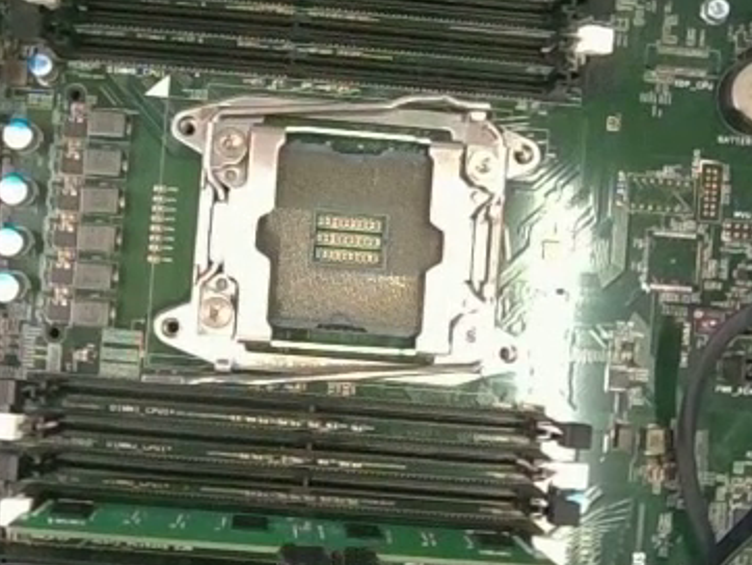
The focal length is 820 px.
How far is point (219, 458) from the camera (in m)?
0.23
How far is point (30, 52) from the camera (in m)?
0.23
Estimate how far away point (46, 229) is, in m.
0.23
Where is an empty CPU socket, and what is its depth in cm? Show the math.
Position in the image: (345, 246)
Edges: (345, 361), (348, 106)
Span in pixels = sqrt((348 - 345)^2 + (361 - 106)^2) = 255 px
True span: about 7.1 cm
Distance from the camera = focal length * true span / span in pixels = 820 * 7.1 / 255 = 22.8 cm
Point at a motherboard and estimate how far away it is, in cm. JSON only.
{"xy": [665, 246], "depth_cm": 23.1}
